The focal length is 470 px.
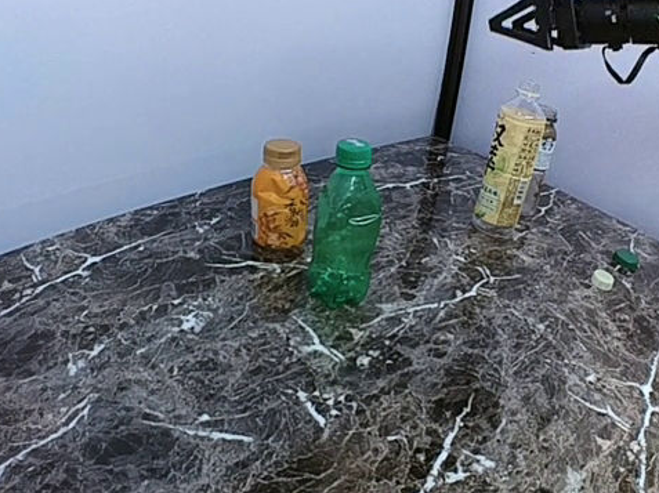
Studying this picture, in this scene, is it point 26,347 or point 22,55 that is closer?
point 26,347

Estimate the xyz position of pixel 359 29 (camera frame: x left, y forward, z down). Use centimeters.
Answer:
(-5.5, 77.1, -37.9)

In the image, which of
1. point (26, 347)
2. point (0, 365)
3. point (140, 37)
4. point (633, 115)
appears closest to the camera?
point (0, 365)

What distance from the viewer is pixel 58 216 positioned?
54.9 centimetres

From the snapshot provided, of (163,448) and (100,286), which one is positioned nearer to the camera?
(163,448)

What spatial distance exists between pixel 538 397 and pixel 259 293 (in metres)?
0.28

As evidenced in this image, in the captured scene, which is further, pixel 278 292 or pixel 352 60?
pixel 352 60

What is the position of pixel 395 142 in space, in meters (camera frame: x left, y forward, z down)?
(-0.130, 0.913, -0.204)

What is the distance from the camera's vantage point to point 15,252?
0.48 meters

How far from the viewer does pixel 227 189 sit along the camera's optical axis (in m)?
0.66

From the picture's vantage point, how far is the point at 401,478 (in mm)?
299

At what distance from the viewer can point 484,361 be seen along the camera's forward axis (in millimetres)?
408

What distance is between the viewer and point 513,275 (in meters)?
0.54

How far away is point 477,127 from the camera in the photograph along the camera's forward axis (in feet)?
3.28

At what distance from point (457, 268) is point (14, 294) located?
49.5 centimetres

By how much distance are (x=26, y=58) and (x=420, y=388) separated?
1.781 feet

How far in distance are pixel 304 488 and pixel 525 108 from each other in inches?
19.50

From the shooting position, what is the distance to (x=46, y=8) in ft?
1.40

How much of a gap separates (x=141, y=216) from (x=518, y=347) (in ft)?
1.55

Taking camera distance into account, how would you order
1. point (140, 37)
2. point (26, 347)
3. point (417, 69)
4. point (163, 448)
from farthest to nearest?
point (417, 69) → point (140, 37) → point (26, 347) → point (163, 448)

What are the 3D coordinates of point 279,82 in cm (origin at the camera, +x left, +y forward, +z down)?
(7.6, 71.0, -25.7)

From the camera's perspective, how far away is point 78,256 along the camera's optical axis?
1.606ft

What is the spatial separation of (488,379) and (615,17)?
0.40 m
